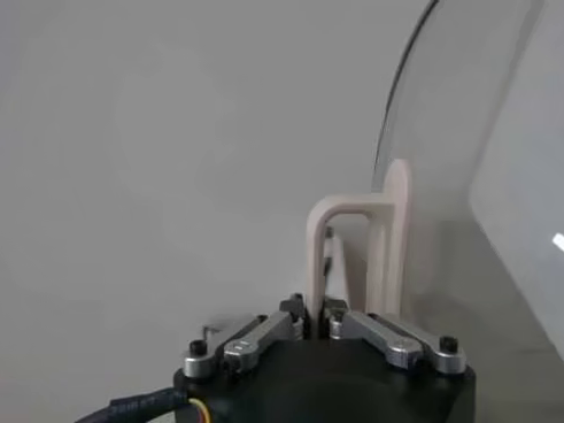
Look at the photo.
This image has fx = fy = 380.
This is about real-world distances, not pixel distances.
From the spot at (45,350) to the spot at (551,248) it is 100.0 centimeters.
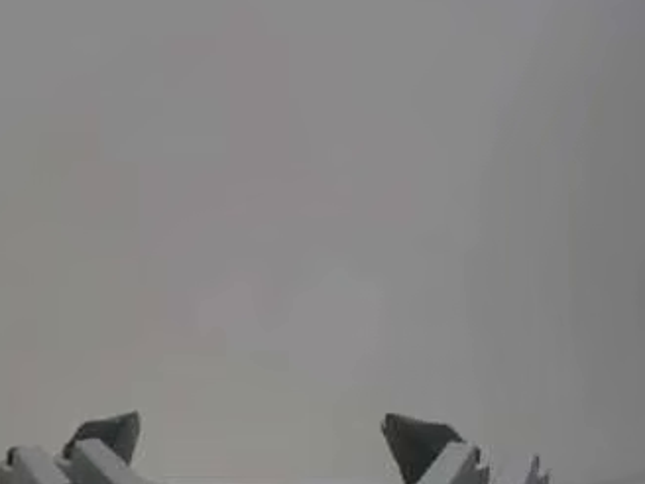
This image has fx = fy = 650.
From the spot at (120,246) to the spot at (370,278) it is 21.1 centimeters.
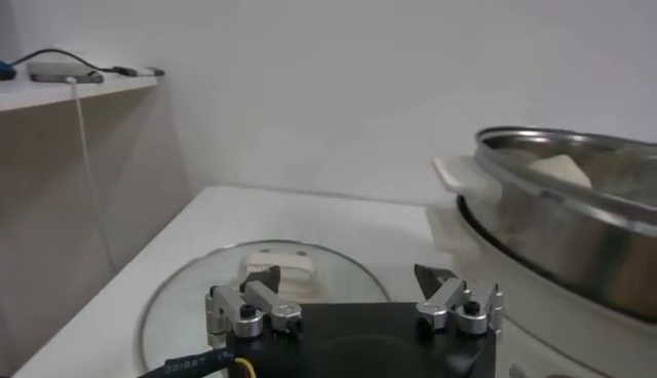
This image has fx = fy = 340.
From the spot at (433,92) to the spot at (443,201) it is 22.0 centimeters.
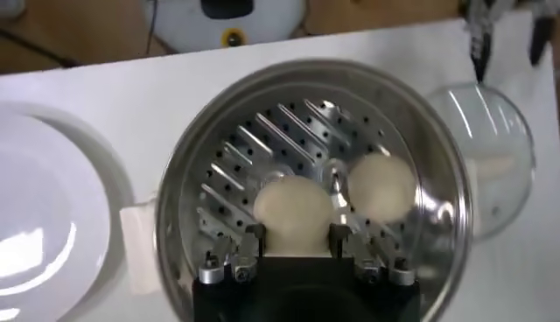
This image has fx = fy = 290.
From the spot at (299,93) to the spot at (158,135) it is 24.3 centimeters.
